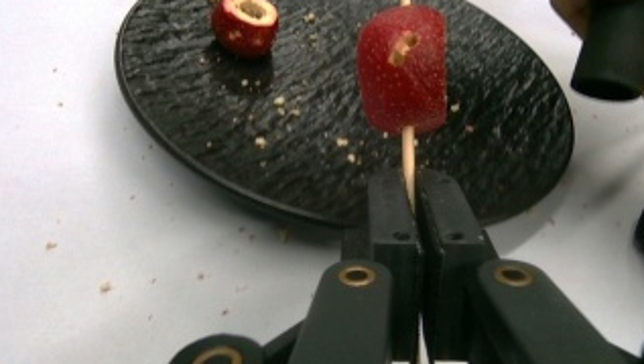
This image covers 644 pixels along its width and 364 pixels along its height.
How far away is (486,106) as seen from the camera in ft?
0.701

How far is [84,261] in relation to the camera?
0.144 m

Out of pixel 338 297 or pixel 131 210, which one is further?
pixel 131 210

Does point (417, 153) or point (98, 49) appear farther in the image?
point (98, 49)

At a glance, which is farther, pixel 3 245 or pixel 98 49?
pixel 98 49

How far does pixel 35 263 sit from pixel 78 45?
118 millimetres

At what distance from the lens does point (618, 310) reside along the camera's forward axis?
0.516 ft

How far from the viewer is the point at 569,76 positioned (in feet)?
0.899

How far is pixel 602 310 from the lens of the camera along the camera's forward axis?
0.156m

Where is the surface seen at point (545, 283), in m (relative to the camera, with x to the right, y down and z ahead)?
(0.034, 0.015, 0.063)

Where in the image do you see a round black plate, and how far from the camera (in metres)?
(512, 151), 0.186 metres

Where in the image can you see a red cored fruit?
(401, 68)

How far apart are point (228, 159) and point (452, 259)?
101 millimetres

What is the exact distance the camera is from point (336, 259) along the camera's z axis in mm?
156

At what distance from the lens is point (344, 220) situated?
0.457 feet

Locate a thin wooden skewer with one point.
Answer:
[407, 151]

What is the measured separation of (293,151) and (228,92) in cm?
4.2

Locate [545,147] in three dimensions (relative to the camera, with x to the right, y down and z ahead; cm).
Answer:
(9.9, -1.5, 18.5)

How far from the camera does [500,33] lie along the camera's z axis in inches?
9.81

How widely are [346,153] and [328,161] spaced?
1.0cm
